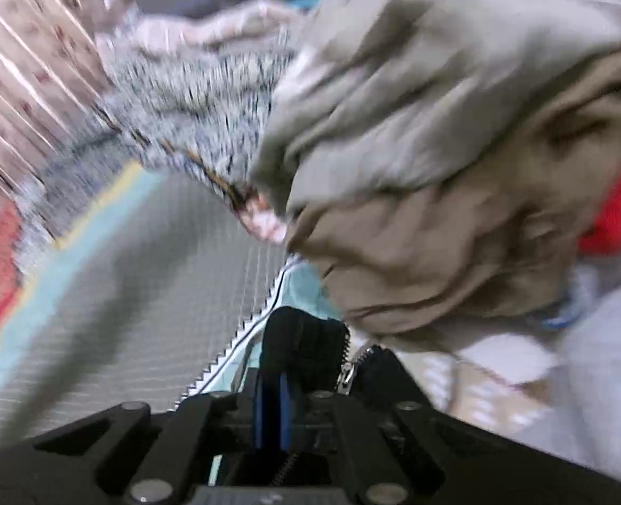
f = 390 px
Comparing the surface at column 155, row 52 with the surface at column 257, row 302, the nearer to the camera is the surface at column 257, row 302.
From where the picture was taken, the surface at column 342, row 133 is about 22.1cm away.
A straight line from the surface at column 63, row 446 to the surface at column 257, row 302 would be 28.7cm long.
In this image, the depth of the surface at column 13, row 31 is roughly 76.9cm.
The surface at column 123, row 420 sits 7.2cm from the camera.
The camera sees the surface at column 63, row 446 at a depth of 6.1cm.
The photo places the surface at column 65, row 134 at a depth of 99.5cm.
